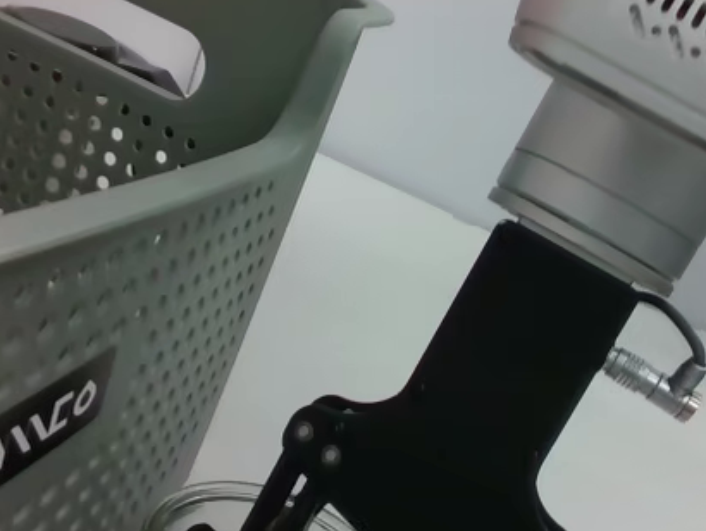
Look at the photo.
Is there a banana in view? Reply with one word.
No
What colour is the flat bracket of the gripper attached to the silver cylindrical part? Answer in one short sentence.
The bracket is black.
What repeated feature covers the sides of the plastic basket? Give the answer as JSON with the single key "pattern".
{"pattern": "rows of small holes"}
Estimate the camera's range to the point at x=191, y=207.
Somewhere near 23.3 cm.
